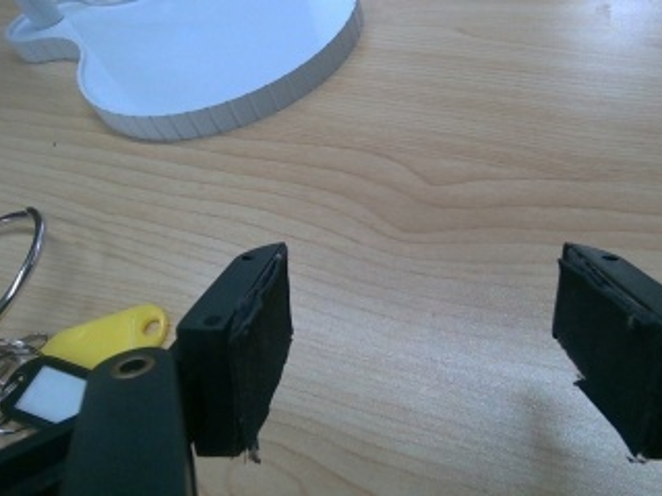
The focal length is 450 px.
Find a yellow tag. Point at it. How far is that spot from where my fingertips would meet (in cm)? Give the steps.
Where the fingertips would meet: pixel (419, 273), depth ≈ 11.2 cm
Yellow tag: pixel (133, 327), depth ≈ 16.3 cm
Ahead = object depth − fingertip depth = 16.3 − 11.2 = 5.1 cm
Right of the fingertips ≈ -10.0 cm
Down from the fingertips ≈ 2.3 cm
Distance = √(ahead² + right² + down²) = √(5.1² + (-10.0)² + 2.3²) = 11.5 cm
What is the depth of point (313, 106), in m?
0.224
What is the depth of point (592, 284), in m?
0.083
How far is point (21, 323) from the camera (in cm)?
17.7
